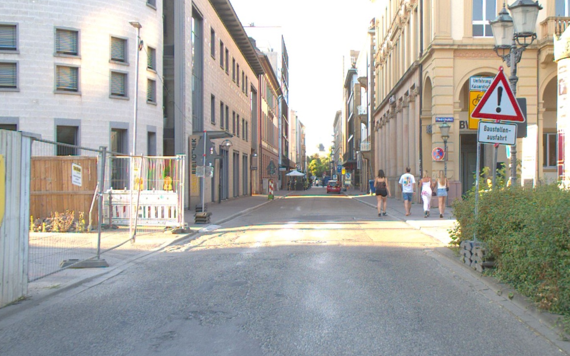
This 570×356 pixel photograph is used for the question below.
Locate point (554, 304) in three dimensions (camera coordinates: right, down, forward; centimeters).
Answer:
(291, 131, 717)

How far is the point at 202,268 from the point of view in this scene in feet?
38.0

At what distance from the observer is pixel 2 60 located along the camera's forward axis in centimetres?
2331

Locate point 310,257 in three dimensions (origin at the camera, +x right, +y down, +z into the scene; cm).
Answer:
(47, 139, 1252)

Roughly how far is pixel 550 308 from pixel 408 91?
32792 millimetres

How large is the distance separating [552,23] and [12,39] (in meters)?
22.1

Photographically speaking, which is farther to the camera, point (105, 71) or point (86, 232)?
point (105, 71)

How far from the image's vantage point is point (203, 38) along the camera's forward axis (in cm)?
3648

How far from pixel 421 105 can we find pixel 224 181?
1465 centimetres

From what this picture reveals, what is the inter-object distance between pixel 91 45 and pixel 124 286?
16.2m

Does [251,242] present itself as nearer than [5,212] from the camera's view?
No

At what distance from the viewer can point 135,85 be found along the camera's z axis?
2617 centimetres

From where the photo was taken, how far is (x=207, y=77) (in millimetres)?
37562

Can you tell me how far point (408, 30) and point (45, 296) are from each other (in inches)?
1379

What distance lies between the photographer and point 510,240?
888 centimetres

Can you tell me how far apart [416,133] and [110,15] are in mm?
17362

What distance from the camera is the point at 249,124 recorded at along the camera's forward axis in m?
60.0

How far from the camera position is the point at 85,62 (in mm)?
24562

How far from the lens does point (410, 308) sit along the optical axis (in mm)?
7881

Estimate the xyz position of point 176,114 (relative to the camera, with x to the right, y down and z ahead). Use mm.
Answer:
(-4885, -2756, 31495)

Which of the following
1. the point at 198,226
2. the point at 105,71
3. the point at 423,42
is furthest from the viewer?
the point at 423,42

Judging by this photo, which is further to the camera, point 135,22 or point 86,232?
point 135,22

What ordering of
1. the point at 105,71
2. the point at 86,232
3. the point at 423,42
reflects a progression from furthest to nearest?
the point at 423,42 → the point at 105,71 → the point at 86,232
